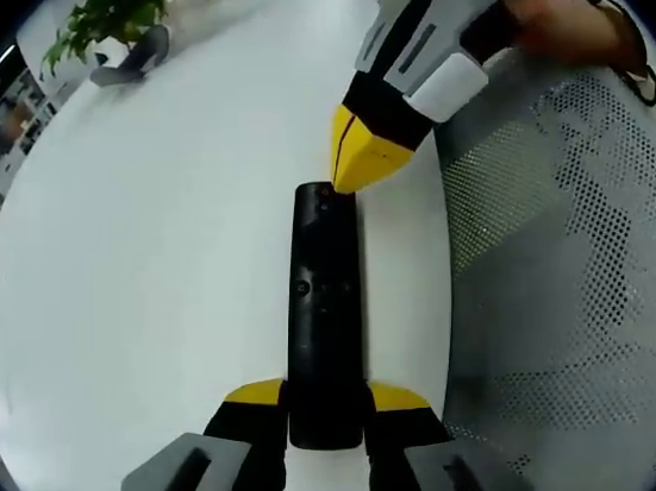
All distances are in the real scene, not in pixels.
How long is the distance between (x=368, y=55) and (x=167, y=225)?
174 mm

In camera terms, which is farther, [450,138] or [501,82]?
[450,138]

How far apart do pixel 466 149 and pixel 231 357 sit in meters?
0.217

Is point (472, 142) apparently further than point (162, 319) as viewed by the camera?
Yes

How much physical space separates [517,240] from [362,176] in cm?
10.0

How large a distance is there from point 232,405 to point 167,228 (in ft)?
0.460

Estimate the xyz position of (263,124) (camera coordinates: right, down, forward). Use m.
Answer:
(-0.057, -0.108, 0.199)

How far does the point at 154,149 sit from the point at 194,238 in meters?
0.134

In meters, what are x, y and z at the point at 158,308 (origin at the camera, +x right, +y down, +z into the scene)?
(-0.113, 0.041, 0.137)

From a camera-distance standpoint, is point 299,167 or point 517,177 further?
point 299,167

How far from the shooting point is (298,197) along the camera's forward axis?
0.145 metres

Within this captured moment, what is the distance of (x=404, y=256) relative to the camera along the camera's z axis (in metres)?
0.149

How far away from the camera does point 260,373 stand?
0.404ft

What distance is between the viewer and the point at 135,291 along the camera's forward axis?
5.56 inches

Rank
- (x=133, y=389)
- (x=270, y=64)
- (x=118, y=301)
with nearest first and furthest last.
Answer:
(x=133, y=389), (x=118, y=301), (x=270, y=64)

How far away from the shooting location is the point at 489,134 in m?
0.142

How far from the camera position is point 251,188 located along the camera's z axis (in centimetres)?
17.1

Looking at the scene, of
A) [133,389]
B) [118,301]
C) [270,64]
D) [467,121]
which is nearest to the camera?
[133,389]

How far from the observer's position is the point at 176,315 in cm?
13.6

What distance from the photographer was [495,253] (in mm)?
132

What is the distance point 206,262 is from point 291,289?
66 millimetres

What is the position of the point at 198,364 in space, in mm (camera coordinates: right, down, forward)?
(-78, 70, 124)

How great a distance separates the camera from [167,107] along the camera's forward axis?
228mm
